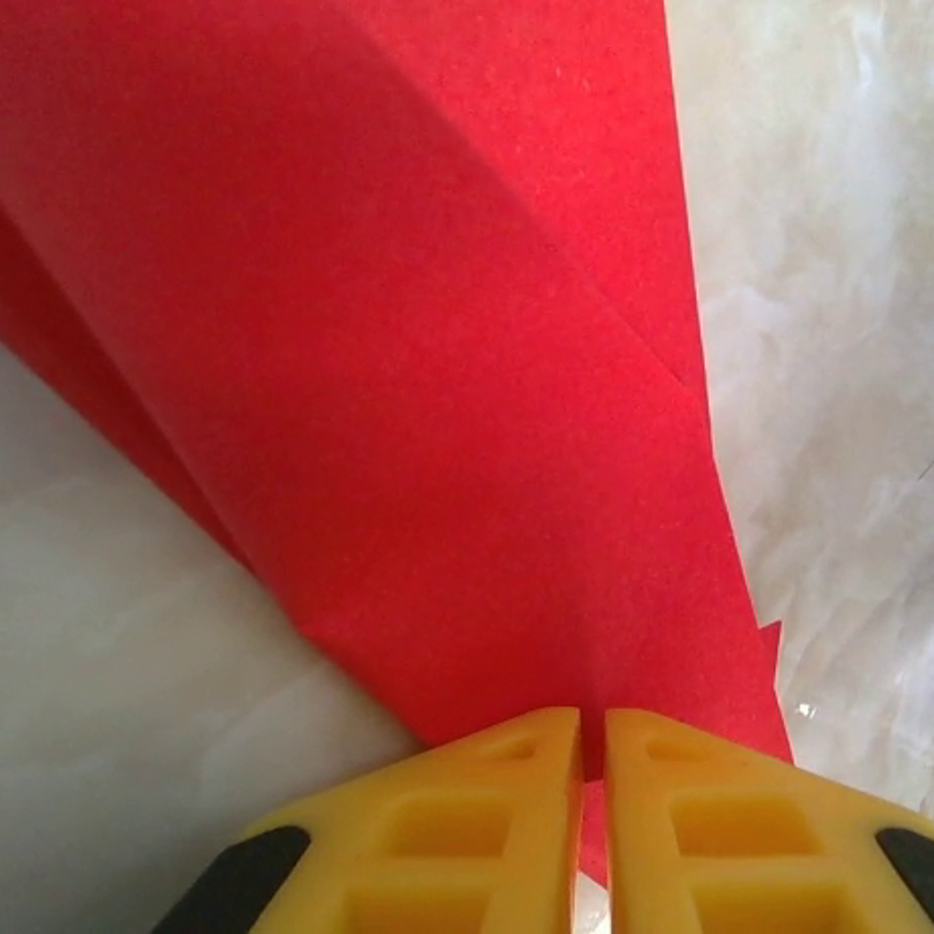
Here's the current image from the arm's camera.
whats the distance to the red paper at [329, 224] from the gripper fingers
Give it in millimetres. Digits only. 64
